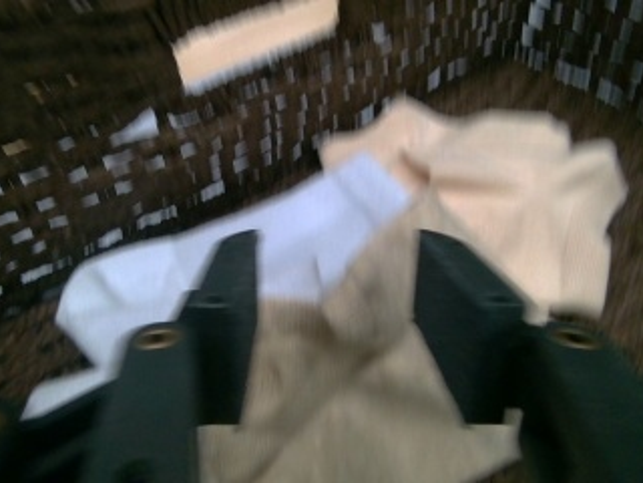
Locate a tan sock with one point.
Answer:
(348, 393)

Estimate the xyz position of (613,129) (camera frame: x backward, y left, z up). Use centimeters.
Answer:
(-24.9, -16.0, 6.1)

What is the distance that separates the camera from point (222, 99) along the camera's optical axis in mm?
175

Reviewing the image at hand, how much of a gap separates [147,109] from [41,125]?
3.6cm

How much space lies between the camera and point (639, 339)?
0.178 meters

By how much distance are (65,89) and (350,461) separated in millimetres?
146

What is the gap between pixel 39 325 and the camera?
169 millimetres

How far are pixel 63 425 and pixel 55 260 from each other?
0.136m

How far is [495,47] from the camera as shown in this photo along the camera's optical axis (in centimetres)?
28.0

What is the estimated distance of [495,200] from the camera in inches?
7.57

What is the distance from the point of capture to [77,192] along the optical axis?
158mm

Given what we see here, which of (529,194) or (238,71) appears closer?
(238,71)

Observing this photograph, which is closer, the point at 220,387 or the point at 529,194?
the point at 220,387

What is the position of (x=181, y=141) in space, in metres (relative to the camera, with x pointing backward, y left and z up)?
(-0.173, 0.057, 0.040)

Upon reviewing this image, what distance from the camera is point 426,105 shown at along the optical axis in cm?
25.6

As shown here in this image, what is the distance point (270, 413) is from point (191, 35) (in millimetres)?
130

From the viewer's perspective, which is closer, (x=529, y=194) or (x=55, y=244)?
(x=55, y=244)

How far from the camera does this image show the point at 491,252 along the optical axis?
183 millimetres

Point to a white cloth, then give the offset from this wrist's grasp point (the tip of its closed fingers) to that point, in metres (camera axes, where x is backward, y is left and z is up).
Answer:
(288, 236), offset (-0.075, 0.016, 0.010)
